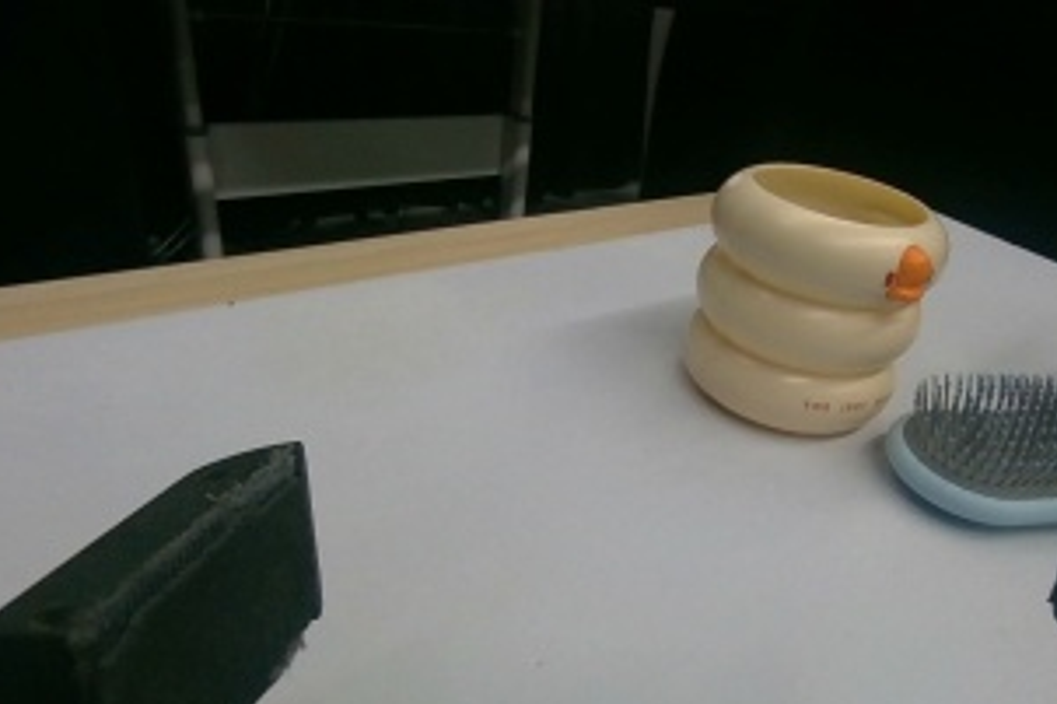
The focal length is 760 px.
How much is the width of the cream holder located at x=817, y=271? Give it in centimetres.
10 cm wide.
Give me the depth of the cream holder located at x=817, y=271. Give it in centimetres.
30 cm or so.
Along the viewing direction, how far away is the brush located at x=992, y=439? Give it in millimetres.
The brush located at x=992, y=439 sits about 328 mm away.
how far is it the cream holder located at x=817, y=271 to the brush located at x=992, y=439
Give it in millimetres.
I'd say 111 mm.
